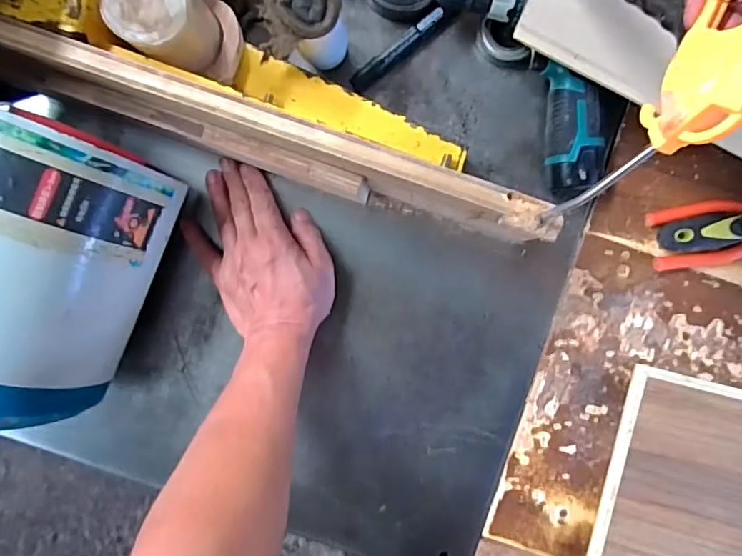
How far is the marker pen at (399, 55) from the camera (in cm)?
52.1
